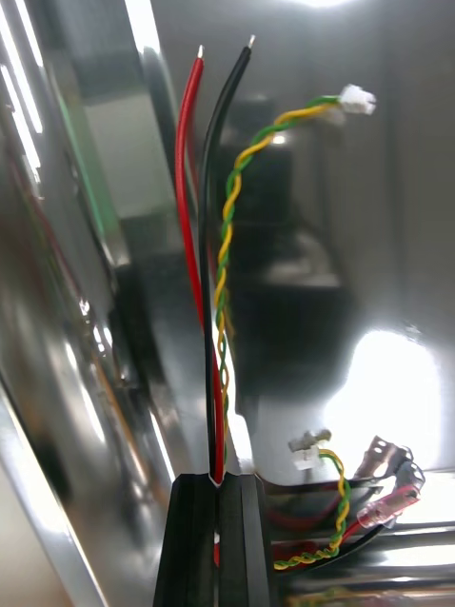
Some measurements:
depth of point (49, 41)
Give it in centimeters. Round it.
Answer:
about 8 cm
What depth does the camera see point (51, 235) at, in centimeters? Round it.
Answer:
about 10 cm
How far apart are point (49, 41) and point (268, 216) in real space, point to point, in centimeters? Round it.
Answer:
about 6 cm
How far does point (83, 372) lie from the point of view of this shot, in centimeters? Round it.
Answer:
about 10 cm
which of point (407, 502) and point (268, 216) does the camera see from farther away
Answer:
point (407, 502)
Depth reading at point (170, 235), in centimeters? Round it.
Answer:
about 10 cm
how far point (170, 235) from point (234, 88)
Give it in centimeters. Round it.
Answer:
about 4 cm
